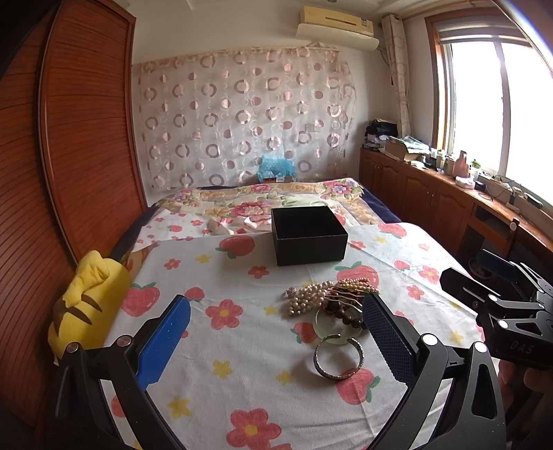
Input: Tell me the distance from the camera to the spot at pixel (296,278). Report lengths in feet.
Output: 1 foot.
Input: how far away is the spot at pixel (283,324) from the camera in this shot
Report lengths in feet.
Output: 1 foot or so.
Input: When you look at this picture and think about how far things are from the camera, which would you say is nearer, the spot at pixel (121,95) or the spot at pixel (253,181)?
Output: Pretty sure it's the spot at pixel (121,95).
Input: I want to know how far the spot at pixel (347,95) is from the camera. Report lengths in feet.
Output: Close to 6 feet.
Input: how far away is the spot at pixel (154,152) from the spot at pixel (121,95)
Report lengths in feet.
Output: Approximately 4 feet.
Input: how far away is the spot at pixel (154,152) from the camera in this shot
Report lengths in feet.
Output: The depth is 6 feet.
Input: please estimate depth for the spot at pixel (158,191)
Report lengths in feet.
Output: 7 feet, roughly.
